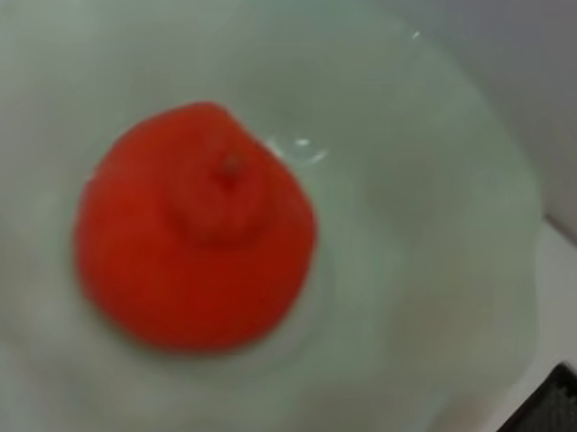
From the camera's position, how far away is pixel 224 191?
326mm

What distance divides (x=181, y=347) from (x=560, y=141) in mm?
166

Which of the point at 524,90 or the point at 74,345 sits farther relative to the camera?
the point at 524,90

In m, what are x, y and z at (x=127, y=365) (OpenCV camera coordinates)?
(-0.053, 0.049, 0.365)

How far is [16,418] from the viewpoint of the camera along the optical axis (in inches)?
11.63

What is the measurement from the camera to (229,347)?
0.37 meters

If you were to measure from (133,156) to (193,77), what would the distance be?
68 millimetres

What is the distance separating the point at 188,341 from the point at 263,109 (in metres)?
0.11

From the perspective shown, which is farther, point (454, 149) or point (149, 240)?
point (454, 149)

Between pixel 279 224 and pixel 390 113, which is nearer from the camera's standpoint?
pixel 279 224

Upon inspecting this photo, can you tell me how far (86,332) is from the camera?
36.8 cm

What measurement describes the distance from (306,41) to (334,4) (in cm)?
1.8

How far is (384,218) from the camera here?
0.41 metres

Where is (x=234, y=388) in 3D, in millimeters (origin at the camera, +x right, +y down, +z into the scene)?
(-18, 58, 369)

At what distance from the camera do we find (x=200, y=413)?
362 millimetres

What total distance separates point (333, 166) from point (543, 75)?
88 millimetres

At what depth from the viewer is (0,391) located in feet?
0.98

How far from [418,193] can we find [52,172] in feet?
0.44

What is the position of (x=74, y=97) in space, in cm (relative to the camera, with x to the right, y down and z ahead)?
(-7.8, -4.4, 39.8)

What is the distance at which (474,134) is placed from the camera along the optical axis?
1.277 feet

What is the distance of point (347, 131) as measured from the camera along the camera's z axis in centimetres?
41.8
